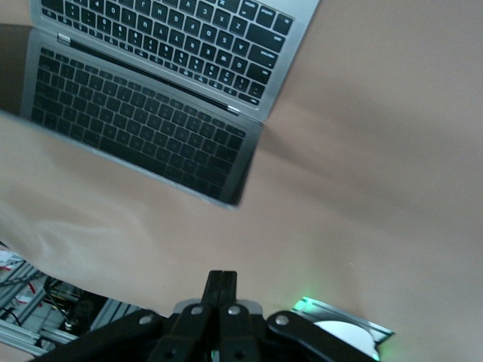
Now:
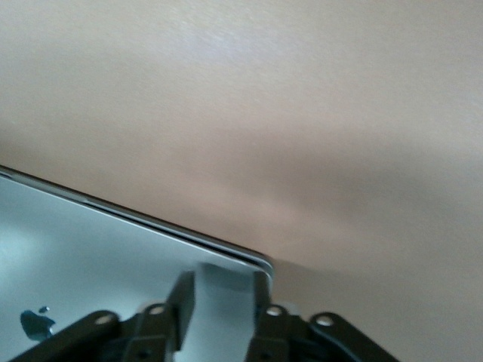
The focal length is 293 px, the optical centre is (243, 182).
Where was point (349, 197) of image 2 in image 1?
out of view
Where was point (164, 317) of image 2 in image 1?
on the gripper
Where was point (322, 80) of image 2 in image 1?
out of view
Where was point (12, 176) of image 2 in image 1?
out of view
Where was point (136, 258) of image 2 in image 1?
out of view
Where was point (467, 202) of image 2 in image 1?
out of view
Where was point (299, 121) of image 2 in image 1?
out of view
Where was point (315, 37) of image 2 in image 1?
out of view
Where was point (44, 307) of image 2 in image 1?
out of view
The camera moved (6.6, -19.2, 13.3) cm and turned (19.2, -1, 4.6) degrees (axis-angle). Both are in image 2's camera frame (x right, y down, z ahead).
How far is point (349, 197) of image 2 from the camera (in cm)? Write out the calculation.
Same point in image 1: out of view, so can't triangulate
Estimated depth ~ 16.1 cm
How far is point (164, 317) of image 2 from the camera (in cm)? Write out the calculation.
Same point in image 1: it moves with the camera, so can't triangulate
Estimated depth ~ 11.3 cm
